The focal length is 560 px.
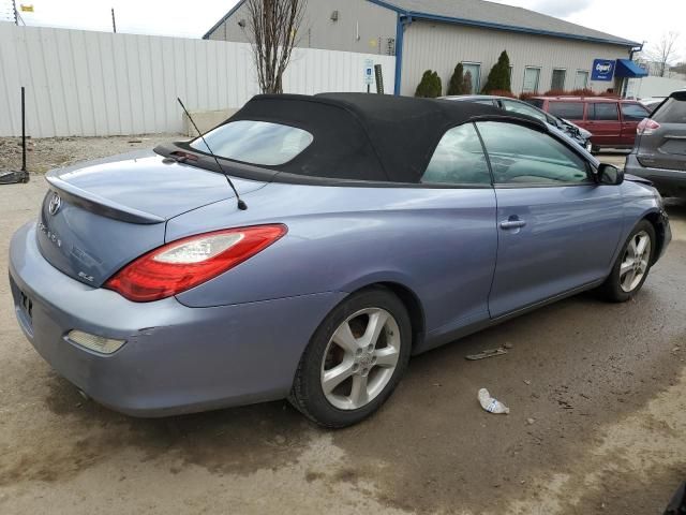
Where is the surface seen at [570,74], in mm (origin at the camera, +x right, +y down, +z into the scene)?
(11538, -9258, 28469)

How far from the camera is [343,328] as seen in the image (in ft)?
8.20

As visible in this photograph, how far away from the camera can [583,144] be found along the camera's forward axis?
11938mm

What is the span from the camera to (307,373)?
241cm

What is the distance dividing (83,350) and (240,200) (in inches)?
32.6

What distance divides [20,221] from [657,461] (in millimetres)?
6013

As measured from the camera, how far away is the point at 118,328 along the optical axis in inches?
79.3

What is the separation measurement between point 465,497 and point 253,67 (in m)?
14.4

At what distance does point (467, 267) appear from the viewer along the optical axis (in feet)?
9.68

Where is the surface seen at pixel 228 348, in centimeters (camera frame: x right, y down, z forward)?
(-44, 35, 215)

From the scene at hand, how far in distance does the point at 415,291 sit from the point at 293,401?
777mm

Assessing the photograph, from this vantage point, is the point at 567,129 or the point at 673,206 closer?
the point at 673,206

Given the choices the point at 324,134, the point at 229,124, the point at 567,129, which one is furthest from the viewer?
the point at 567,129

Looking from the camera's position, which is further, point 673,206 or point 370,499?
point 673,206

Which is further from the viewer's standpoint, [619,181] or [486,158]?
[619,181]

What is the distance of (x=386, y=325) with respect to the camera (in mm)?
2742

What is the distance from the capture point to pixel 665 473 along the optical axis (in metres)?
2.50

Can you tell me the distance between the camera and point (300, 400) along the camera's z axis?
8.13 ft

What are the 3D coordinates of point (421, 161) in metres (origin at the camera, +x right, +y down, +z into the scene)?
(0.40, -0.49, 2.88)

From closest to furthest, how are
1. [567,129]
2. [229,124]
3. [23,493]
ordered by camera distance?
[23,493] < [229,124] < [567,129]

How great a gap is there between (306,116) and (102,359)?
64.8 inches

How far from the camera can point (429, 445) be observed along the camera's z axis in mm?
2625

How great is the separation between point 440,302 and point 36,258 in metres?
1.93
